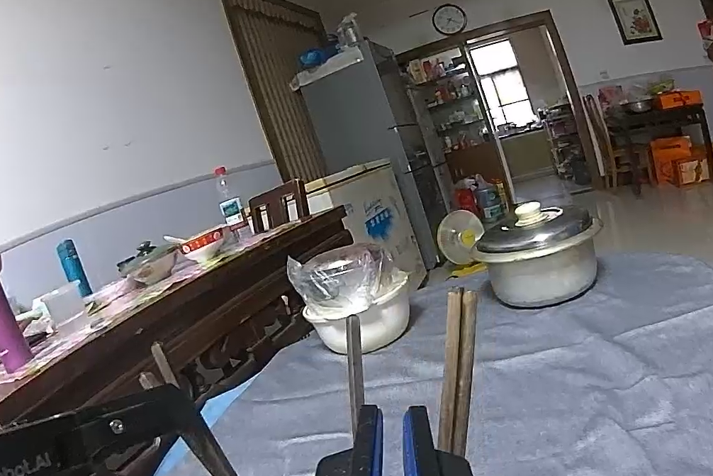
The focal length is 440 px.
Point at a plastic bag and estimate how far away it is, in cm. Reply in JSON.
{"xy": [341, 281], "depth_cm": 65.3}
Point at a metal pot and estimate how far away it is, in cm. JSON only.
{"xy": [538, 255], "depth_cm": 58.0}
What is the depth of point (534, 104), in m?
4.306
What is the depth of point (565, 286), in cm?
60.0
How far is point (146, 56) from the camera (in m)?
1.712
